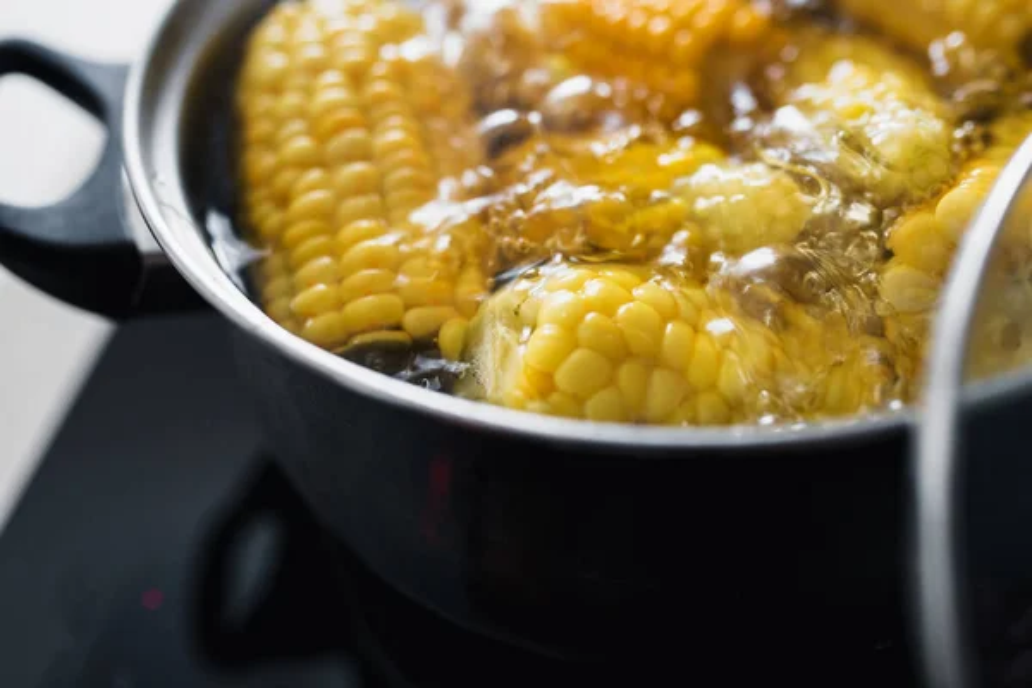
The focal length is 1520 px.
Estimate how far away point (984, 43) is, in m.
0.42
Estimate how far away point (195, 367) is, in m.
0.48
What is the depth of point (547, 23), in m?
0.43
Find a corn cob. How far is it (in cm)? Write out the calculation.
Pixel: (663, 355)
Edge pixels: (470, 334), (893, 375)
Apparent size = sqrt((893 - 470)^2 + (375 - 334)^2) = 425 px
True size: about 9.5 cm
Depth = focal length * true size / apparent size = 1520 * 9.5 / 425 = 34.0 cm
